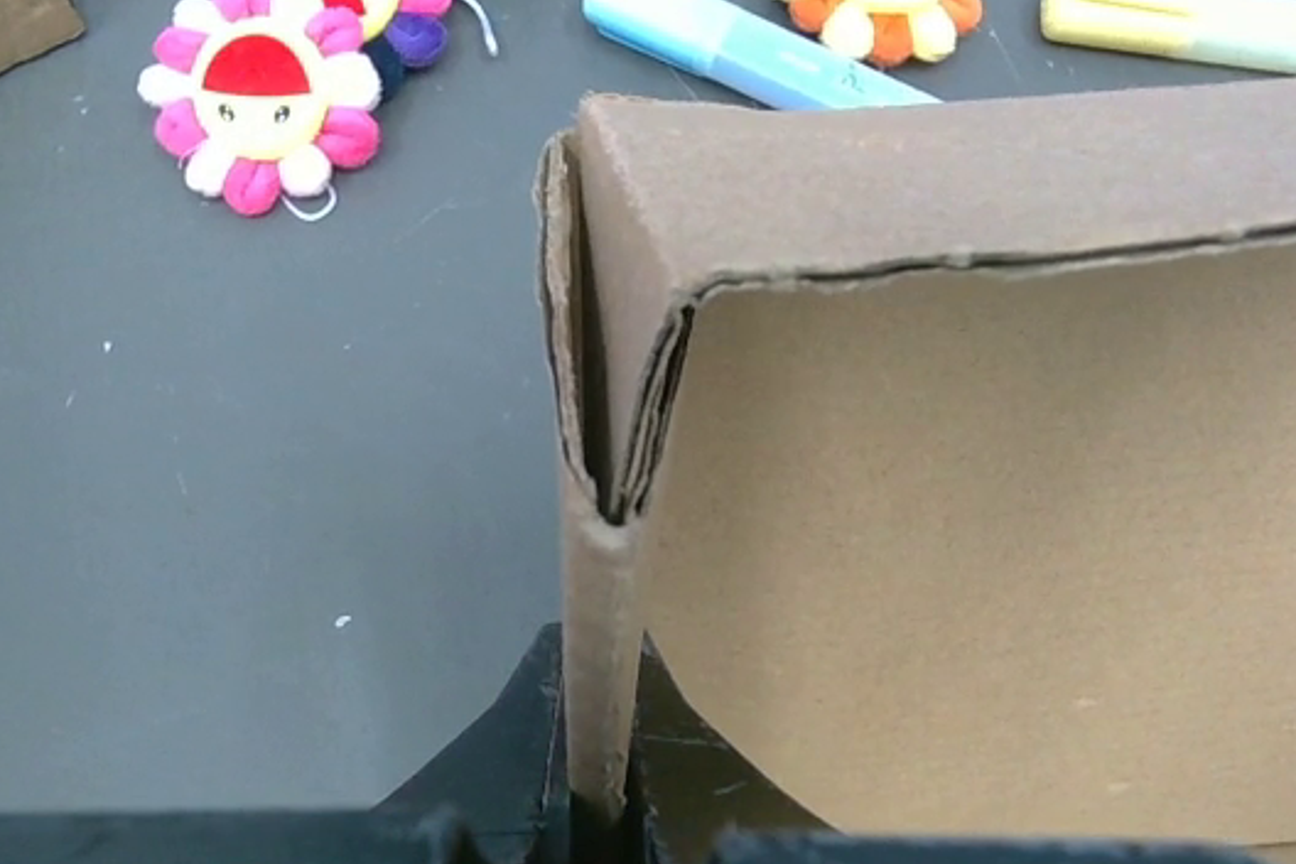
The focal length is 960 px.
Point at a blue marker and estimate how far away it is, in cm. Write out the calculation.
Location: (641, 8)
Endpoints: (739, 92), (771, 23)
Apparent size = sqrt((771 - 739)^2 + (92 - 23)^2) = 76 px
Actual size ≈ 2.2 cm
Distance = focal length * actual size / apparent size = 960 * 2.2 / 76 = 27.8 cm
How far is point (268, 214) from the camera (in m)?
0.28
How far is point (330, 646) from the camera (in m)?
0.24
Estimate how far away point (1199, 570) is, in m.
0.17
